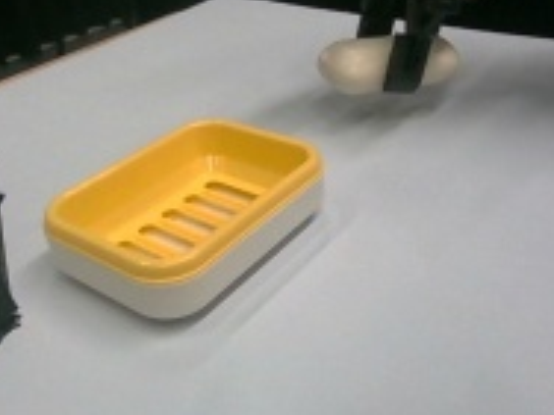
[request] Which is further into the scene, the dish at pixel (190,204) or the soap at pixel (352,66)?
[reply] The soap
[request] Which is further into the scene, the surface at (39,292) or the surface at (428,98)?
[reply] The surface at (428,98)
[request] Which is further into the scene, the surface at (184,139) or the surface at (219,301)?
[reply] The surface at (184,139)
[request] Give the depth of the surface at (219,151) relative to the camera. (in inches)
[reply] ~14.6 inches
